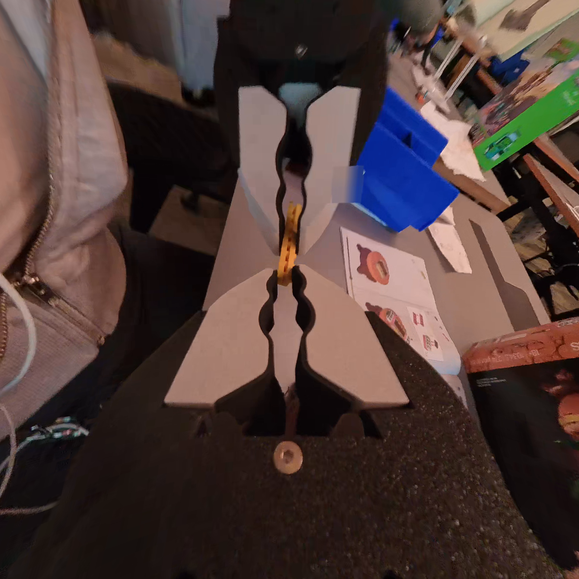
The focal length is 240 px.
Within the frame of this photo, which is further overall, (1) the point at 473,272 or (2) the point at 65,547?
(1) the point at 473,272

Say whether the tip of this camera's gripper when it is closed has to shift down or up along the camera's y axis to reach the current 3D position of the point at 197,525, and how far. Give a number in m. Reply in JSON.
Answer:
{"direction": "down", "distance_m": 0.050}

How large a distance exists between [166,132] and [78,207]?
0.23 m

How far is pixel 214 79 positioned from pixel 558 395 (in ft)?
1.37

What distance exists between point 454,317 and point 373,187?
24.6 centimetres

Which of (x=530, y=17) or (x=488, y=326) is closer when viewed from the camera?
(x=488, y=326)

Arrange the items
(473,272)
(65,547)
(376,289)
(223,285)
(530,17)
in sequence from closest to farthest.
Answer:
1. (65,547)
2. (223,285)
3. (376,289)
4. (473,272)
5. (530,17)

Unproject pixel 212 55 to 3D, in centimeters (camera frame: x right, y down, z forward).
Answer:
(-6.9, -20.9, 21.6)

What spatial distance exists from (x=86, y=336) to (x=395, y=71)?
1085 millimetres

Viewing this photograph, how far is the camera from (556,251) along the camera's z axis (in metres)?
1.58

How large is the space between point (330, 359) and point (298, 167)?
1.089 feet

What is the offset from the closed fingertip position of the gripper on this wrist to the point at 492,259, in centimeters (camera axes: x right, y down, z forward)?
(47.7, -5.9, 42.4)

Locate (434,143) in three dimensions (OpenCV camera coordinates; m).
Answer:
(0.274, -0.277, 0.460)

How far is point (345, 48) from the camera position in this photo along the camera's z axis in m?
0.12

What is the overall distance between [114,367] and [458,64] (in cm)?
476.5

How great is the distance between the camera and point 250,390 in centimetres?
6.7

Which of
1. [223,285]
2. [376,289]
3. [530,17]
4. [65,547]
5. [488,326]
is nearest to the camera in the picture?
[65,547]

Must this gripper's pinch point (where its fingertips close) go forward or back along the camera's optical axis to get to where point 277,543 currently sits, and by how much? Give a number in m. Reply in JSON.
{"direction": "back", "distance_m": 0.104}

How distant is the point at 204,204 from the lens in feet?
3.72

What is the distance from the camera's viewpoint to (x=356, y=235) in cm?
36.6

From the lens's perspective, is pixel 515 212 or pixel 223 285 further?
pixel 515 212

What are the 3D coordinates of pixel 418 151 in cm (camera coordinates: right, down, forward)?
(25.2, -26.9, 47.5)

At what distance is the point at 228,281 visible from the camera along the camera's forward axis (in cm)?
23.9

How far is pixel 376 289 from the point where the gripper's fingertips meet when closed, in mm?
227

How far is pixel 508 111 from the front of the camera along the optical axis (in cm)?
66.8

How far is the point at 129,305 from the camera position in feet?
0.87

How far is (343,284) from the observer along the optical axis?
312 millimetres
